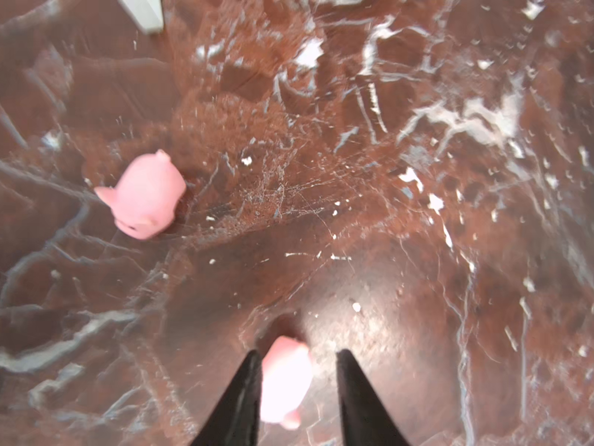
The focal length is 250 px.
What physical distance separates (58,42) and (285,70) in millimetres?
146

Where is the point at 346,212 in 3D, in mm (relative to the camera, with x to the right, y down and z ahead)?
(33, -6, 165)

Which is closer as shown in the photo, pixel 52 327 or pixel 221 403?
pixel 221 403

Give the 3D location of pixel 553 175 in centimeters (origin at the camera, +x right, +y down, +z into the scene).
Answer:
(17.5, -3.1, 16.8)

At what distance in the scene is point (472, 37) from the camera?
168 millimetres

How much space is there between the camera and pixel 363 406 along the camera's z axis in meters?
0.066

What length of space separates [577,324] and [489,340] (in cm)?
6.2

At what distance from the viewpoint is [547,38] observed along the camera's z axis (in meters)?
0.170

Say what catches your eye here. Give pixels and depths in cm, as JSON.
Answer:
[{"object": "pink pig", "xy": [283, 380], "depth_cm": 13.4}, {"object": "counter", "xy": [446, 193], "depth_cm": 16.6}]

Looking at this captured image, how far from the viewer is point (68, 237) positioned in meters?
0.160

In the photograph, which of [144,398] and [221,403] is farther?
[144,398]

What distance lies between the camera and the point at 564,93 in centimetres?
16.9

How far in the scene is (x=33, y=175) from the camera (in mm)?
160

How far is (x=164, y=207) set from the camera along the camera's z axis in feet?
0.468

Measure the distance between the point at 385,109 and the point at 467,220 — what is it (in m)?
0.088

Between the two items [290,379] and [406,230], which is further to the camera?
[406,230]

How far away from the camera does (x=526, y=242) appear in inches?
6.59

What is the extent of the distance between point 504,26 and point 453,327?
194 millimetres
